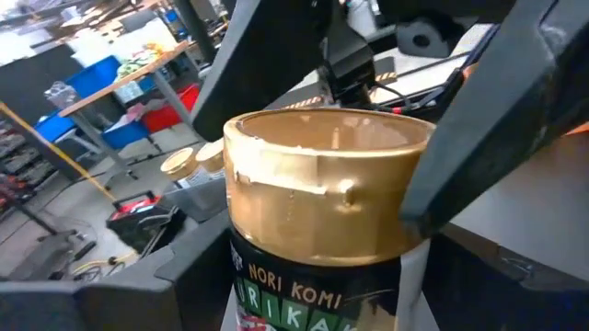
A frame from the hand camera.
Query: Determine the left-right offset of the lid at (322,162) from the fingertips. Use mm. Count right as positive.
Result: -5
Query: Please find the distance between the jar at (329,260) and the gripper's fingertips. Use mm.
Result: 45
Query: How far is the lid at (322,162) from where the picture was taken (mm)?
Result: 57
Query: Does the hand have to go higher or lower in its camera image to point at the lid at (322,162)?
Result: up
